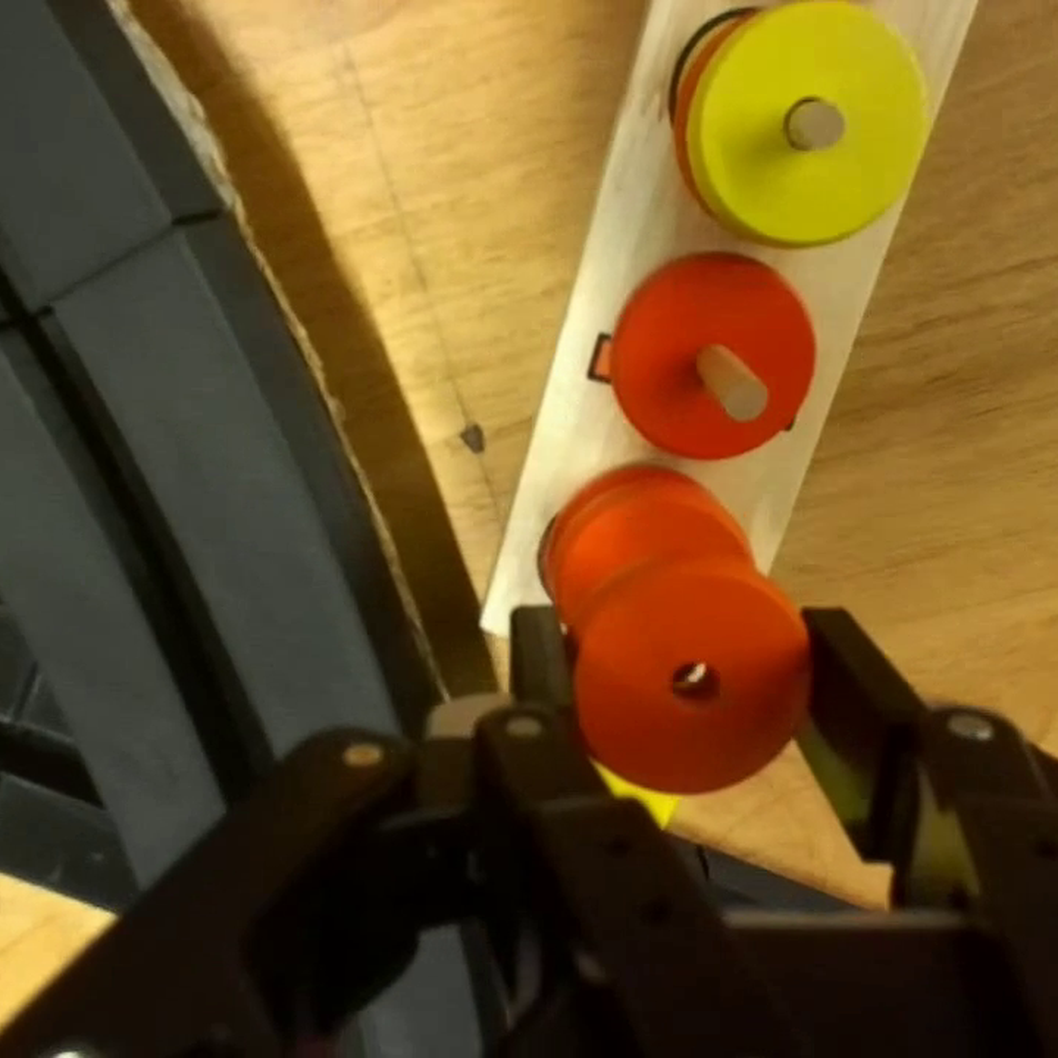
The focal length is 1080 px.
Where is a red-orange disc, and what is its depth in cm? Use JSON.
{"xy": [706, 338], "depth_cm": 19.2}
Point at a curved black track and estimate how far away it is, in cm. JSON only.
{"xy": [177, 382], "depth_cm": 17.0}
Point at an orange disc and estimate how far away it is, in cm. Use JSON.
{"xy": [698, 698], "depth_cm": 16.1}
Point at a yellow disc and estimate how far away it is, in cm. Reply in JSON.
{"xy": [808, 118], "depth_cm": 16.5}
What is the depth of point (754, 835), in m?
0.256
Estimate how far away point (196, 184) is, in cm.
16.3
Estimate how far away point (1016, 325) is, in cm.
21.4
